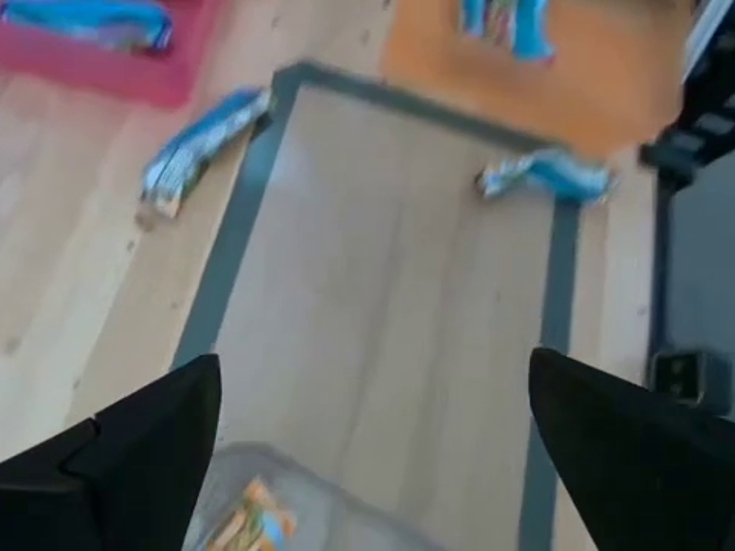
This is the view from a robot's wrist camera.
Is pixel x=397, y=337 nearer to the point the photo was taken from than the tray bar at pixel x=241, y=519?
no

What's the camera depth reading for pixel x=483, y=179? Use a full sentence.
The estimated depth of pixel x=483, y=179 from the camera is 42 centimeters.

Tell me how far into the scene pixel x=663, y=159 sits, measured from the camera. Use a full sentence.
The depth of pixel x=663, y=159 is 50 centimeters.

depth of pixel x=296, y=216
Use a full sentence.
The distance between the lens and pixel x=296, y=216 is 39 centimeters.

What's the z-distance of pixel x=553, y=238 from the camera? Use a full sentence.
Pixel x=553, y=238 has a depth from the camera of 45 centimeters.

